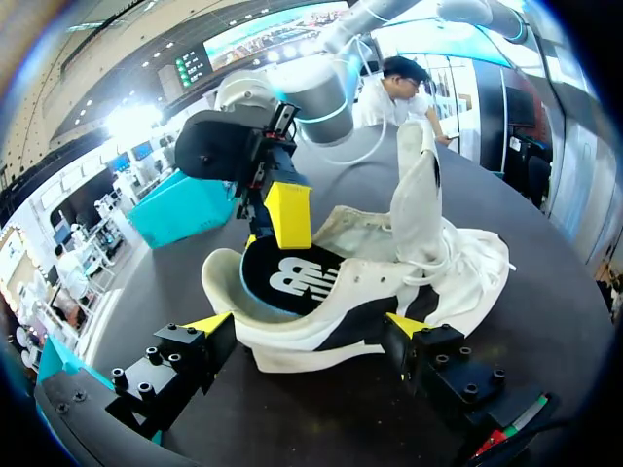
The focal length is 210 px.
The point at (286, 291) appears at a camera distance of 125 mm.
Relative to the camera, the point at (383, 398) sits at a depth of 127 mm.
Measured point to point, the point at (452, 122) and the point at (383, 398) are 2223 mm apart.
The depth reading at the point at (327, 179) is 483 mm.
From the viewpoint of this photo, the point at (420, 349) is 64 mm away.
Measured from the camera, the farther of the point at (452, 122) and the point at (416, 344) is the point at (452, 122).
